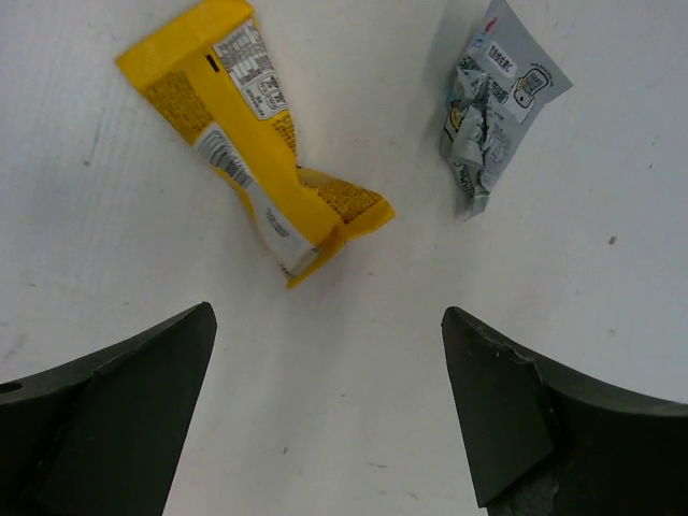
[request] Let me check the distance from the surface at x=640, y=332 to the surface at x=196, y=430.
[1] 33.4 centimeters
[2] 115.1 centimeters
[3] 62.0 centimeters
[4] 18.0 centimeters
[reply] [1]
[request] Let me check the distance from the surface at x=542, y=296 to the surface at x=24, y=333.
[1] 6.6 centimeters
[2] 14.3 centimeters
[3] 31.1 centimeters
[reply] [3]
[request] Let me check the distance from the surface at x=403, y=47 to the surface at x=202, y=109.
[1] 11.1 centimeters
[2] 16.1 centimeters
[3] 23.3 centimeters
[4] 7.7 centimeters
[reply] [1]
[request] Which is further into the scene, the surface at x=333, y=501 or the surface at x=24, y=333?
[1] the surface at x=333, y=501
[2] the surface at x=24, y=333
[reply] [1]
